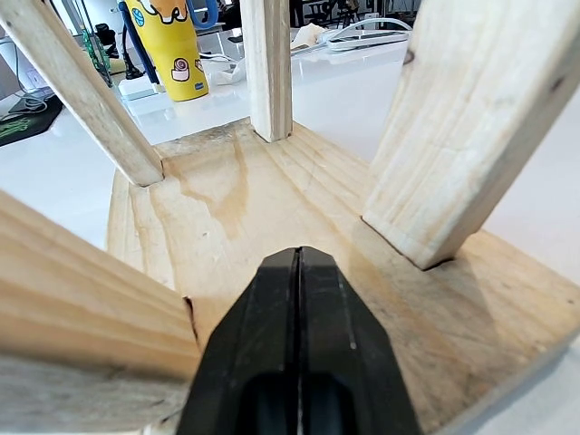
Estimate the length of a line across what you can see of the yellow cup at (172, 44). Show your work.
Real size ≈ 7.8 cm
Edges: (148, 53), (196, 37)
Size in pixels = sqrt((196 - 148)^2 + (53 - 37)^2) = 51 px
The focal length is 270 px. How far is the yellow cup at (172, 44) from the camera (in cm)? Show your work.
Depth = focal length * real size / size in pixels = 270 * 7.8 / 51 = 41.3 cm
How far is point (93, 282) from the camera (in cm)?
7.5
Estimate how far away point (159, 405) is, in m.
0.08
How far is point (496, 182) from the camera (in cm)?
8.3
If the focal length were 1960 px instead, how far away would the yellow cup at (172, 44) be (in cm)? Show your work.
Depth = focal length * real size / size in pixels = 1960 * 7.8 / 51 = 299.8 cm
